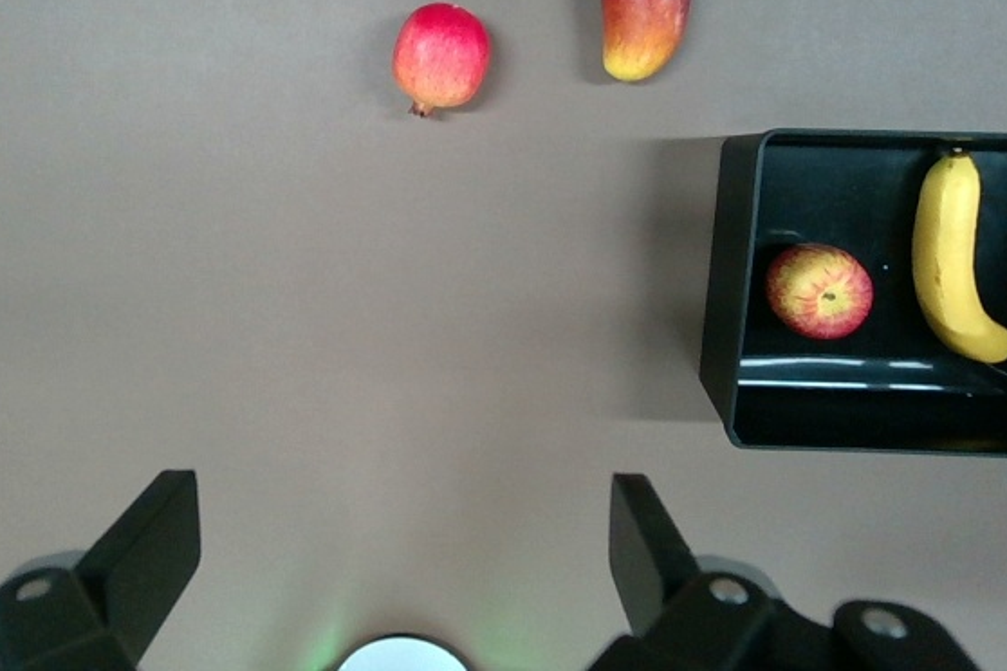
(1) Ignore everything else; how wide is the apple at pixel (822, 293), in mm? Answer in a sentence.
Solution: Measured across, the apple at pixel (822, 293) comes to 81 millimeters.
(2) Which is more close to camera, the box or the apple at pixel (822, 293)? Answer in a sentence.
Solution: Between the apple at pixel (822, 293) and the box, the nearer to the camera turns out to be the apple.
